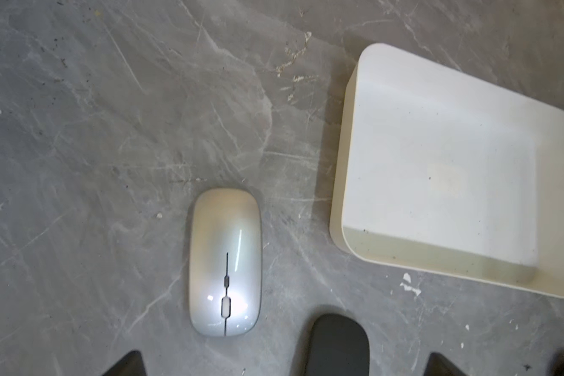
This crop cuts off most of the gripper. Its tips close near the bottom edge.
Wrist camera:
Measured at the fingertips, my distance to the white mouse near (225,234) is 0.136 meters.
